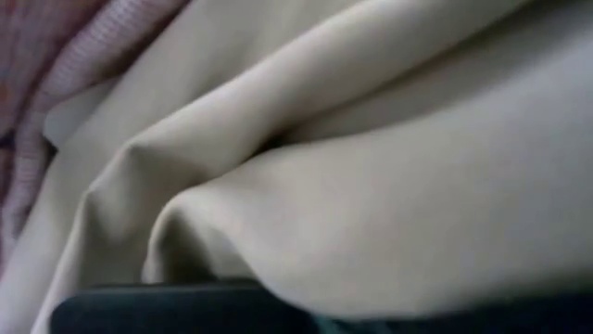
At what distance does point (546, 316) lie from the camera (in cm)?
3.5

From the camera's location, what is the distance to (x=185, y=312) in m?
0.036

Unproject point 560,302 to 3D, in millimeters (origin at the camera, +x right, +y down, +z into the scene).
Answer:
(31, 16, 35)

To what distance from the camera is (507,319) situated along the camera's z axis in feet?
0.118

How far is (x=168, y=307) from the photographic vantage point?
0.036 metres

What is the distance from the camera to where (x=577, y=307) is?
35mm

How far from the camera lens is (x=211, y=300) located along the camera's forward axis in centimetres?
3.6

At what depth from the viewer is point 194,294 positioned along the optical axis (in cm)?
3.6

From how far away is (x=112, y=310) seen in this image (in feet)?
0.118

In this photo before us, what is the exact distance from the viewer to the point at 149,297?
0.035 m
